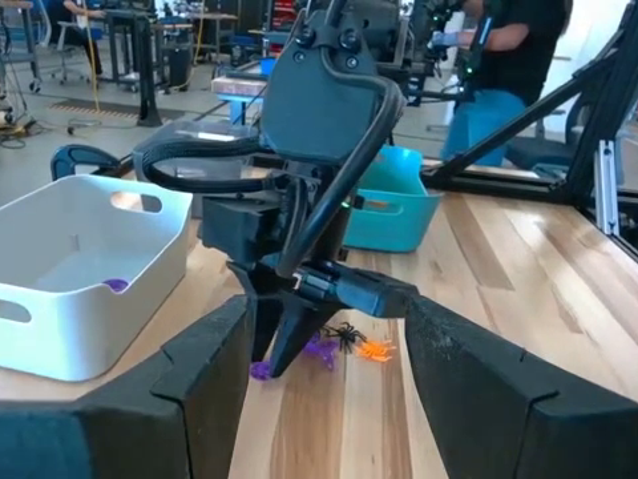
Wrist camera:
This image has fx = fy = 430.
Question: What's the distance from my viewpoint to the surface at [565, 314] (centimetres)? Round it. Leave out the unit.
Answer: 44

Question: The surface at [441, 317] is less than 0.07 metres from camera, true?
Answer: No.

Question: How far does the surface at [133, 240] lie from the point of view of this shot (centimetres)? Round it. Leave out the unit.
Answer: 44

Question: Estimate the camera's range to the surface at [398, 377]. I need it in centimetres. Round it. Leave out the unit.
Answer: 34

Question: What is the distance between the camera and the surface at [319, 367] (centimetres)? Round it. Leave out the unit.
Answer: 34

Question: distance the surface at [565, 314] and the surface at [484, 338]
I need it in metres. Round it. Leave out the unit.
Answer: 0.42

